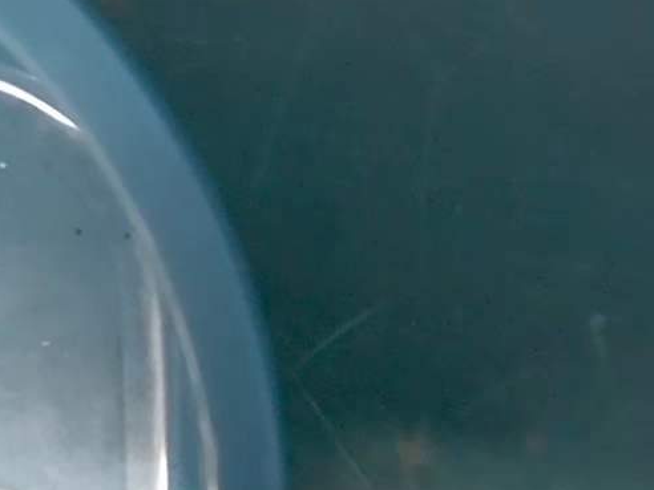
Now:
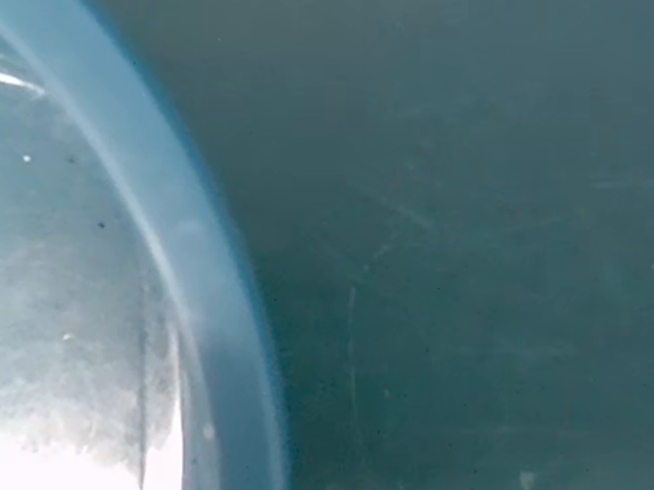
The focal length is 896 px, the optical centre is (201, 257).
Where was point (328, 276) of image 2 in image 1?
[414, 73]
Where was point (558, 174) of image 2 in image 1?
out of view
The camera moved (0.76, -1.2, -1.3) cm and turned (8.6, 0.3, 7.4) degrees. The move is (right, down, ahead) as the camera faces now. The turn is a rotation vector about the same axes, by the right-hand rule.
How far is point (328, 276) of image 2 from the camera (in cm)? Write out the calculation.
Match in image 1: (414, 73)
Lens distortion: small, but non-square pixels can throw off triangulation
Depth ≈ 14.8 cm
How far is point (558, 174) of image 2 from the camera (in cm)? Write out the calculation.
Match in image 1: out of view, so can't triangulate
Depth ≈ 14.6 cm
